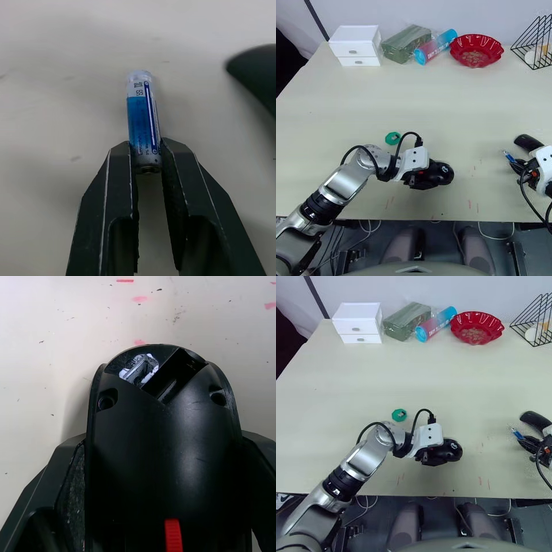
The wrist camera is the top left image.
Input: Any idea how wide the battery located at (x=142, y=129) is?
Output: 1.3 cm
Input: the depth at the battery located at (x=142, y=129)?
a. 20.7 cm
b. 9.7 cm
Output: b. 9.7 cm
